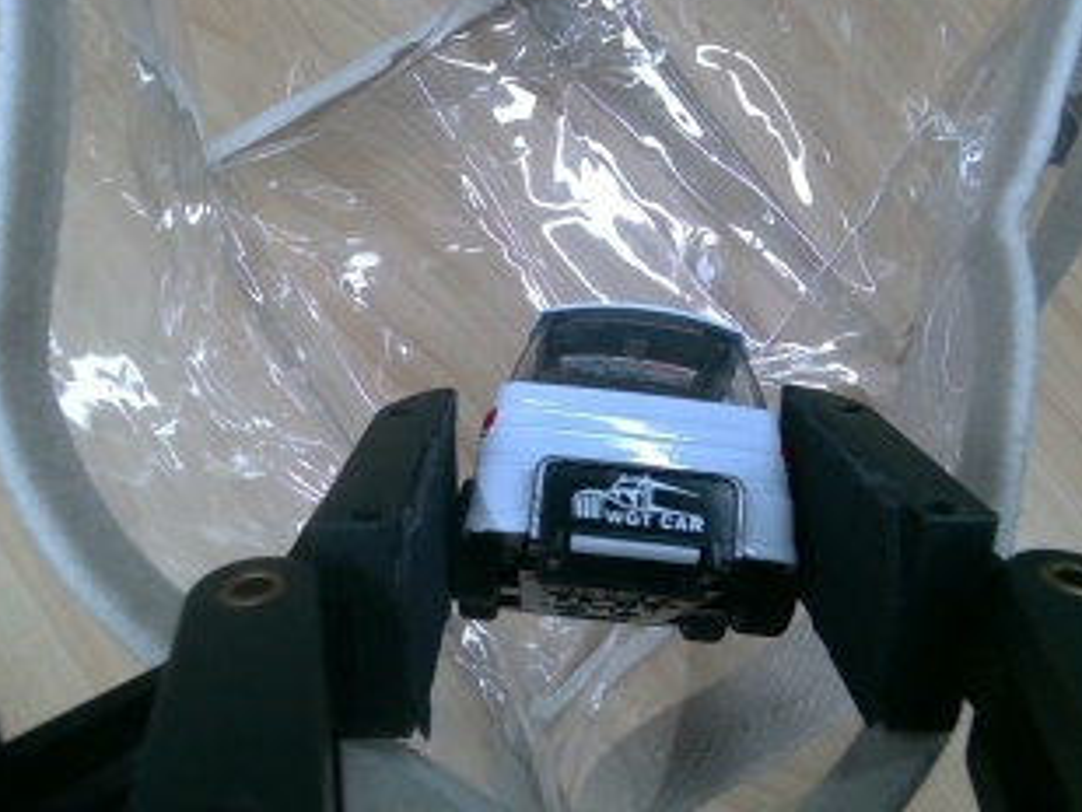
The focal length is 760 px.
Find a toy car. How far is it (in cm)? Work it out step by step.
Position in the image: (628, 460)
Edge pixels: (477, 454), (790, 486)
Size in the image = √((790 - 477)² + (486 - 454)²) = 315 px
Actual size ≈ 3.9 cm
Depth = focal length · actual size / size in the image = 760 · 3.9 / 315 = 9.4 cm
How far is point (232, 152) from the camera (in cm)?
29.3
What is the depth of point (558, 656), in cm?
26.1
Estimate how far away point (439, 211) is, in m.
0.293
